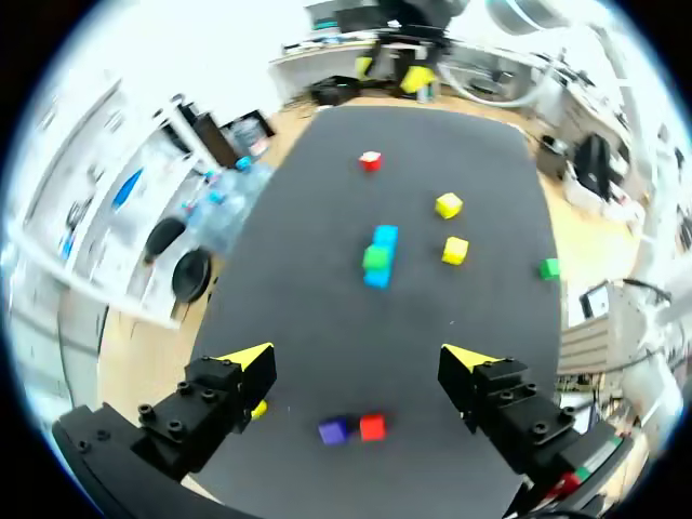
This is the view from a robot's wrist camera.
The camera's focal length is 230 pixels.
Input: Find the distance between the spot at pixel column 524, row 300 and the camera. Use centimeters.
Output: Somewhere near 30.7 cm.
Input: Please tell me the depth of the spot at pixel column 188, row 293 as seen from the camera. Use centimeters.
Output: Around 86.4 cm.
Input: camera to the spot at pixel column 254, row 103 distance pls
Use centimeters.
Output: Around 177.6 cm.
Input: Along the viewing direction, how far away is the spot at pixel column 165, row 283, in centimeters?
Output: About 106.3 cm.
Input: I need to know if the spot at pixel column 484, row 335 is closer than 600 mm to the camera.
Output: Yes.
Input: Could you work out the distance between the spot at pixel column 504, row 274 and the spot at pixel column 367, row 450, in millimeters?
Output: Somewhere around 361 mm.
